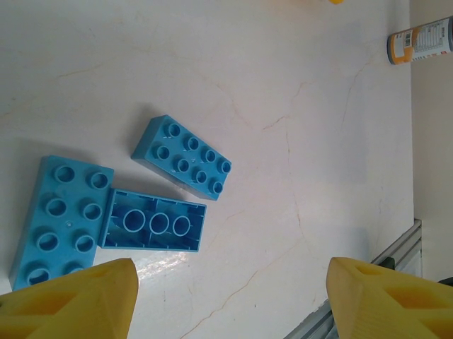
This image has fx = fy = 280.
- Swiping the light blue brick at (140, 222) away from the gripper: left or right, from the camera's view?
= left
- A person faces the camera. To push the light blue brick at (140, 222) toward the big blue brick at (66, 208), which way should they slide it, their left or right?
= right
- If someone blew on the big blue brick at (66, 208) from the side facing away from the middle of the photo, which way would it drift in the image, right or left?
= right
